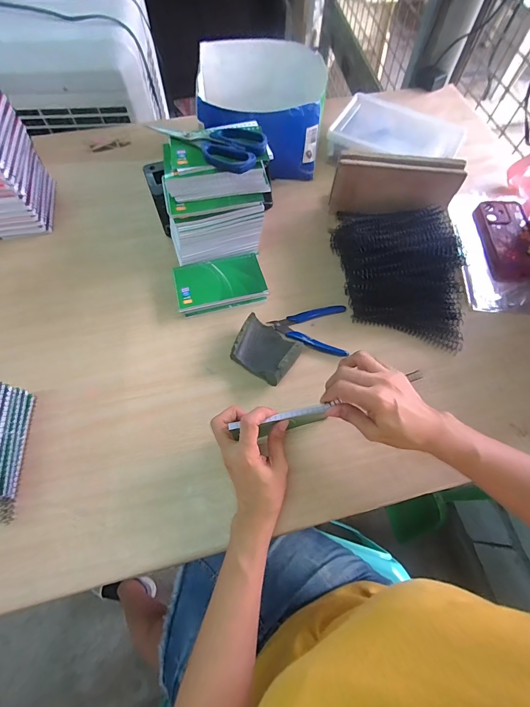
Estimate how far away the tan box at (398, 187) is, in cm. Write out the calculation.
Opposite edges: (332, 183), (459, 189)
Actual span parallel to the image plane: about 22.2 cm
Span in pixels = sqrt((459 - 332)^2 + (189 - 183)^2) = 127 px
Focal length: about 330 px
Distance = focal length * actual span / span in pixels = 330 * 22.2 / 127 = 57.7 cm
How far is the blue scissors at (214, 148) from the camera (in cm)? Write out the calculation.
Opposite edges: (149, 128), (259, 126)
Actual span parallel to the image plane: about 15.5 cm
Span in pixels = sqrt((259 - 149)^2 + (128 - 126)^2) = 110 px
Distance = focal length * actual span / span in pixels = 330 * 15.5 / 110 = 46.5 cm
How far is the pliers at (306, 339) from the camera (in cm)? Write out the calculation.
Opposite edges: (268, 323), (348, 354)
Actual span parallel to the image plane: about 13.4 cm
Span in pixels = sqrt((348 - 268)^2 + (354 - 323)^2) = 86 px
Distance = focal length * actual span / span in pixels = 330 * 13.4 / 86 = 51.4 cm
